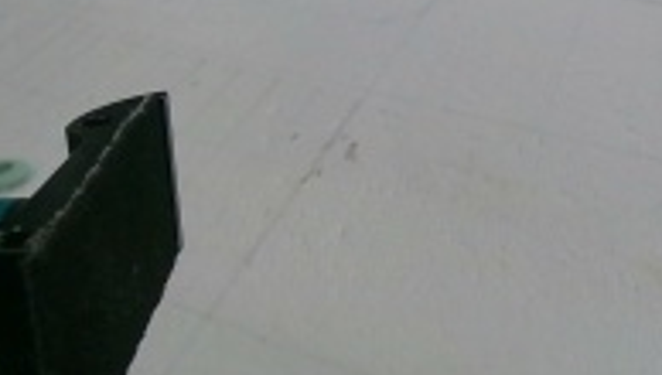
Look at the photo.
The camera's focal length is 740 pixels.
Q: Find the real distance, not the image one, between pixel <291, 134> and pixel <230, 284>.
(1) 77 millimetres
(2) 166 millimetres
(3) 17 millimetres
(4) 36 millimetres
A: 1
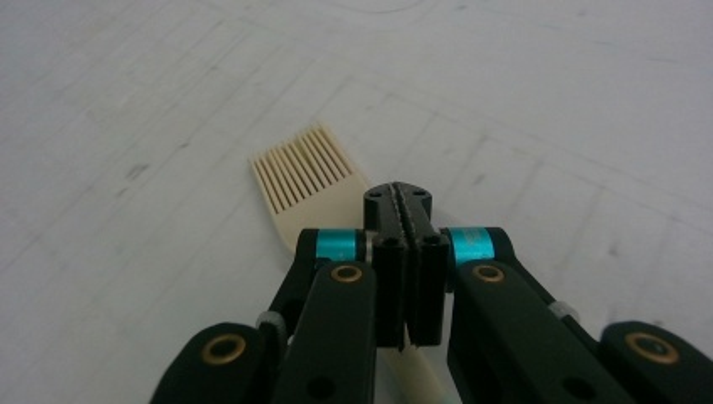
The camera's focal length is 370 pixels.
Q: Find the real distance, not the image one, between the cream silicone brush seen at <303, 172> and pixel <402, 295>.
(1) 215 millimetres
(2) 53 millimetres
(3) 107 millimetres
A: 2
